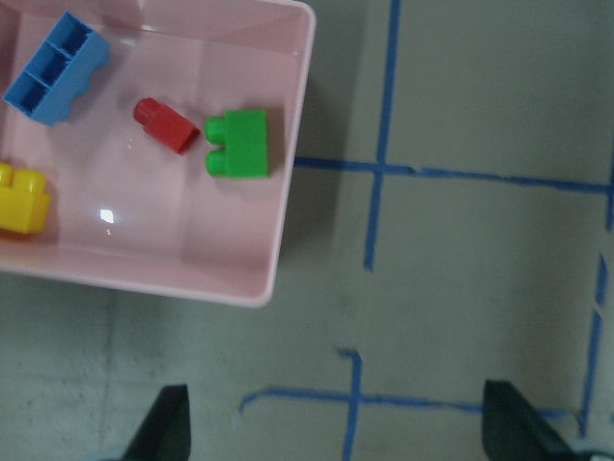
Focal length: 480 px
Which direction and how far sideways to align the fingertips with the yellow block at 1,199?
11.0in to the left.
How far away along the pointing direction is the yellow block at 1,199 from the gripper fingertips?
~11.0in.
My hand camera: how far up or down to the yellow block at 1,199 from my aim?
1.8in up.
